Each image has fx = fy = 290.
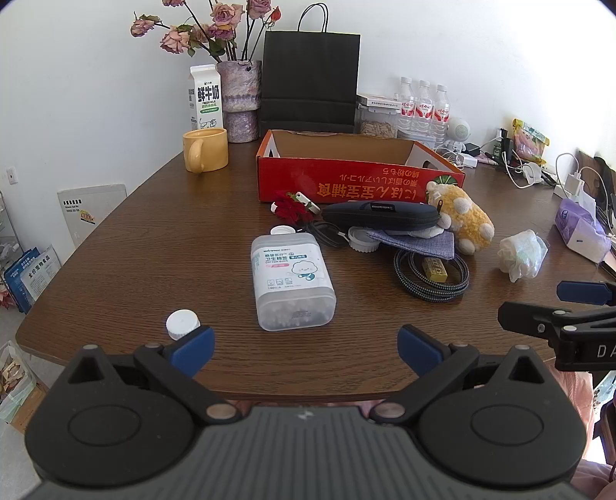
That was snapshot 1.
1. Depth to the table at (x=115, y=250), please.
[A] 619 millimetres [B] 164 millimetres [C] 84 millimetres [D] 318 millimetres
[D]
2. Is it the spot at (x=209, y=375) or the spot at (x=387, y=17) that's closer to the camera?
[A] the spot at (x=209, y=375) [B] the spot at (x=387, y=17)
[A]
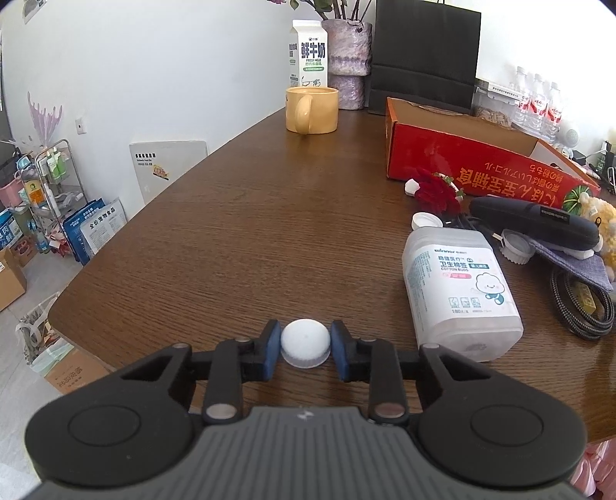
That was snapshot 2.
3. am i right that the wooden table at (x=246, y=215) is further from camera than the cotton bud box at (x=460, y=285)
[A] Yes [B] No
[A]
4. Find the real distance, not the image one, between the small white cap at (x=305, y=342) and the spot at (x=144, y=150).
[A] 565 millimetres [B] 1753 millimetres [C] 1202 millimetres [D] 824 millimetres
[C]
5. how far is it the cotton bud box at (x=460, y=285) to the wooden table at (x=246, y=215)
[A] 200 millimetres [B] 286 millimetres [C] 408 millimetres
[A]
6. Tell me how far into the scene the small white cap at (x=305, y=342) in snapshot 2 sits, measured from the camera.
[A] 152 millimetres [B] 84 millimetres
[A]
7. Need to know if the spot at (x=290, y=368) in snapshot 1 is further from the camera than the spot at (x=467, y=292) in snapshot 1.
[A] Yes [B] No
[B]
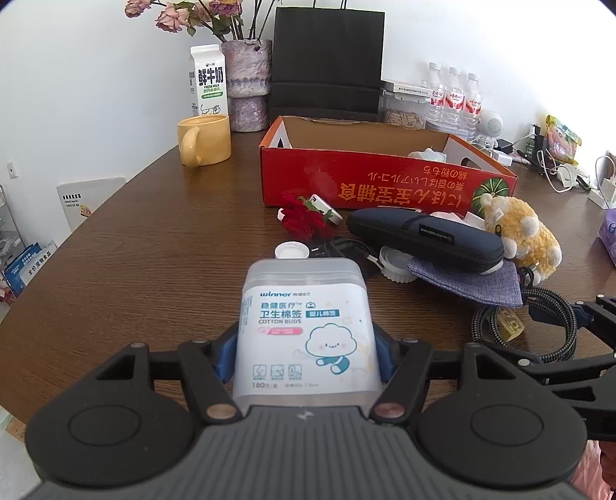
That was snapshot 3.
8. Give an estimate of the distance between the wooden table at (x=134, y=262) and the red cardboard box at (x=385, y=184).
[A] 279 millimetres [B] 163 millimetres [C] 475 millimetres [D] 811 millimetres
[A]
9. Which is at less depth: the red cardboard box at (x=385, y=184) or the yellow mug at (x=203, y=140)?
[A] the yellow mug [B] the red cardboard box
[B]
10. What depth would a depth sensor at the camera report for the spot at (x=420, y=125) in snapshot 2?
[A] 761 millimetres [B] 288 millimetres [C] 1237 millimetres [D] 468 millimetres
[D]
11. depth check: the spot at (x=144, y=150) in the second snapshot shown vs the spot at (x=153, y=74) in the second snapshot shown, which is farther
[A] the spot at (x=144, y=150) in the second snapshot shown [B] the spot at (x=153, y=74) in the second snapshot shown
[A]
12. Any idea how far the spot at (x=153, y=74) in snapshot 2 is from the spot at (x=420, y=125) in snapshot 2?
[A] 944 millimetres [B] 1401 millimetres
[A]
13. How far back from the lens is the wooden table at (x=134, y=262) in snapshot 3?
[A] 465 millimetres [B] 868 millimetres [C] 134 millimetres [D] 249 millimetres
[D]
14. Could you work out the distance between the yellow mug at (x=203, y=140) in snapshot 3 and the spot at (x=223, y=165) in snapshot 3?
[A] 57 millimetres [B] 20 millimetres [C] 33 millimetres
[A]
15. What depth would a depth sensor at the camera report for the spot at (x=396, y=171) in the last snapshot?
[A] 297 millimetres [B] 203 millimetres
[A]
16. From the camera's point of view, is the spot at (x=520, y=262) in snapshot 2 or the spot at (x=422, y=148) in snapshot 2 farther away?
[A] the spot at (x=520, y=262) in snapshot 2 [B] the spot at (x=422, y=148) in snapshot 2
[B]
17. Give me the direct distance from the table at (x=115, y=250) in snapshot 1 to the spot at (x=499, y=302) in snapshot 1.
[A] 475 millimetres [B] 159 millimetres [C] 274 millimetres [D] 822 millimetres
[A]
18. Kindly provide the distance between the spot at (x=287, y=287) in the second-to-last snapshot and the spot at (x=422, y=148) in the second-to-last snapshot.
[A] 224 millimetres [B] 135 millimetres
[A]
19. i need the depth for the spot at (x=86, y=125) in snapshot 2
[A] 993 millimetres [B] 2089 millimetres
[A]
